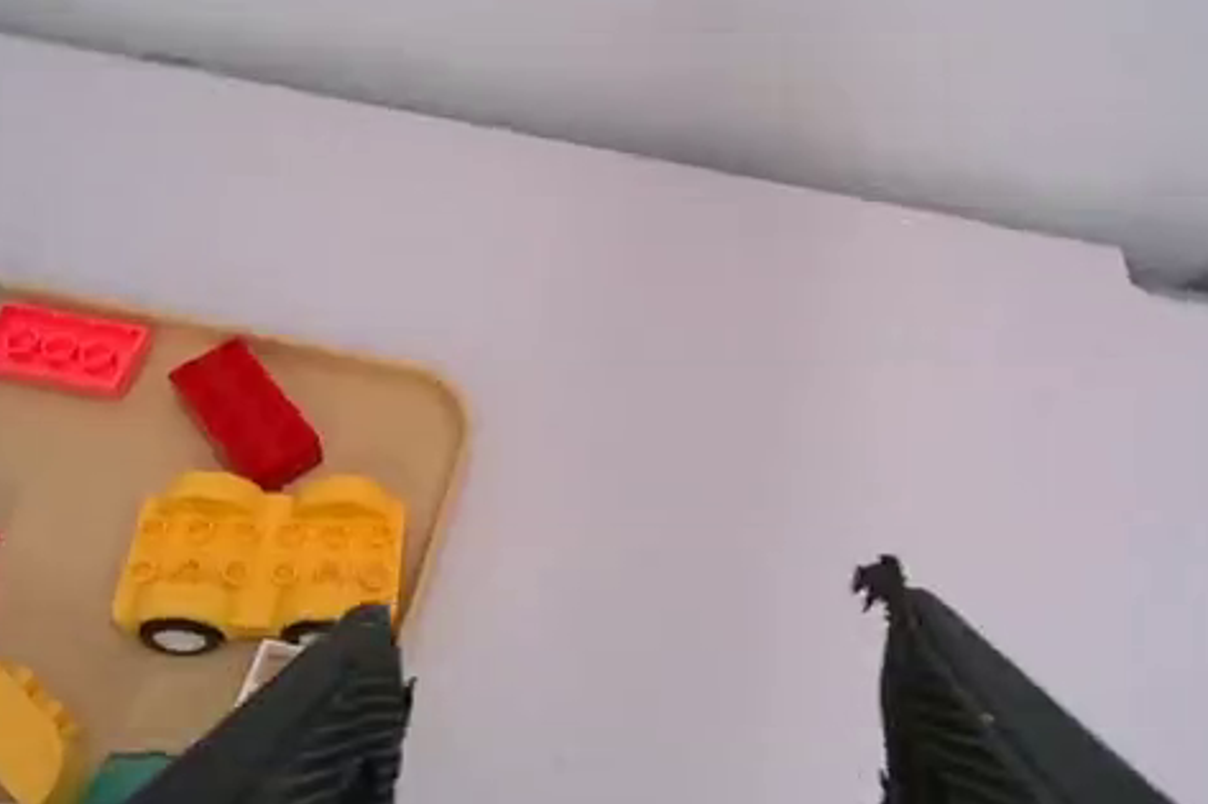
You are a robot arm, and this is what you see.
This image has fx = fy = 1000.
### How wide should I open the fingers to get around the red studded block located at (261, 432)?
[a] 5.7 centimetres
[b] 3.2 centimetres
b

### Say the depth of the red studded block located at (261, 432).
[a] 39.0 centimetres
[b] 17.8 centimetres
a

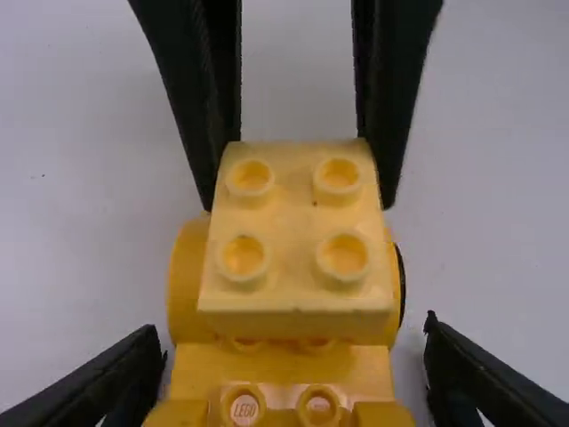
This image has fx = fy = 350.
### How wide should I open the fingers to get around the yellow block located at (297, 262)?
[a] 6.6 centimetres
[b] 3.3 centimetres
b

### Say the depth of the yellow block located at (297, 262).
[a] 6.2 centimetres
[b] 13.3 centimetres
a

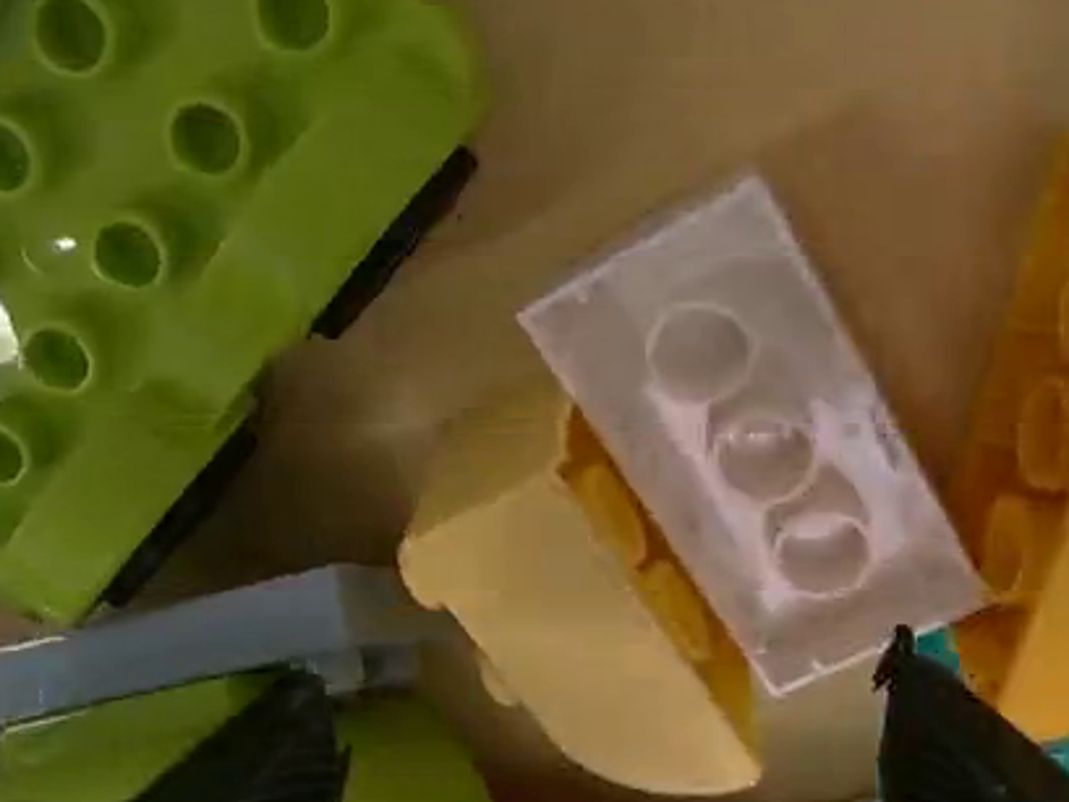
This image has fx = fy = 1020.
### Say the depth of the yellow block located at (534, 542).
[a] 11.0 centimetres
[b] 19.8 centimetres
a

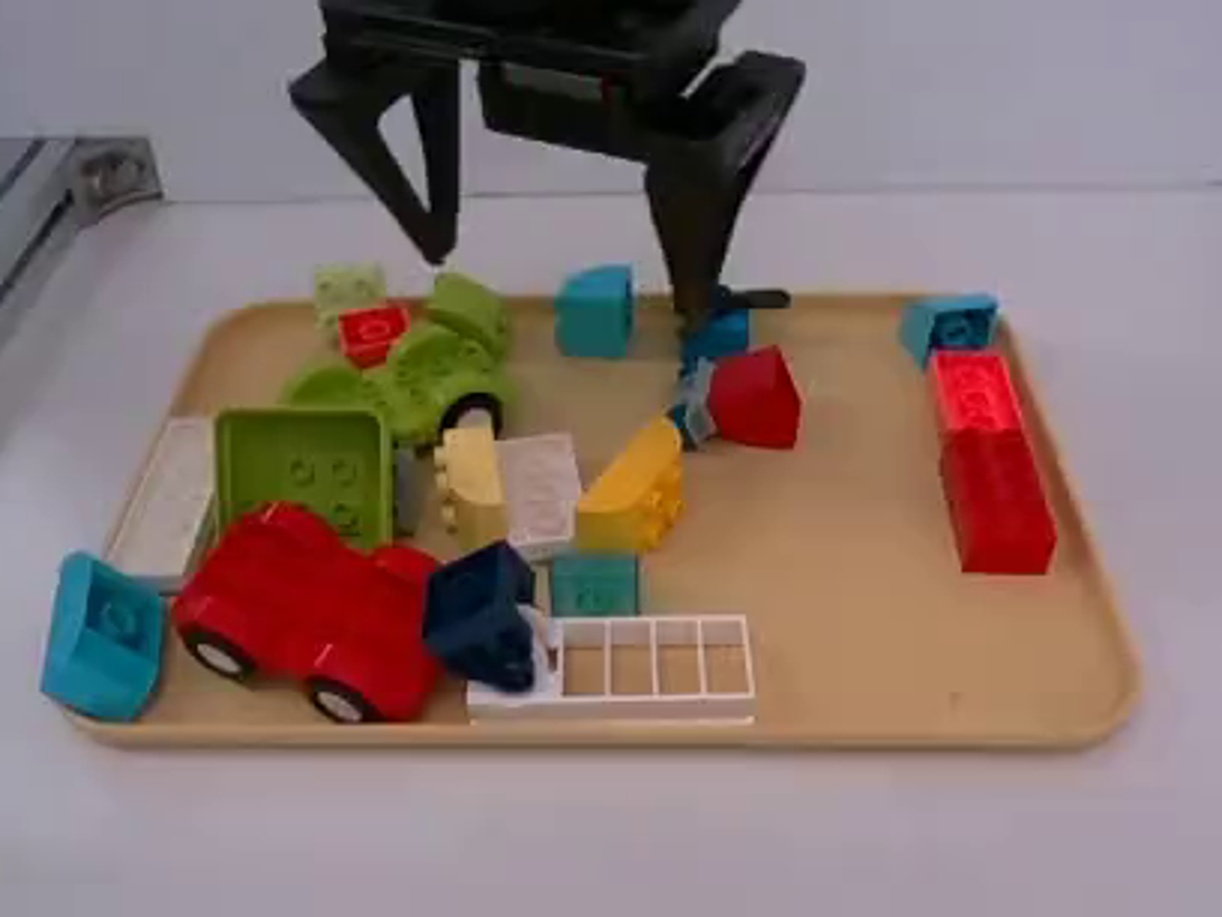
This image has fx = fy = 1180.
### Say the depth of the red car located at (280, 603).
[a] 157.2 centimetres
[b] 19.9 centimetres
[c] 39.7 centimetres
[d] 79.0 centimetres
c

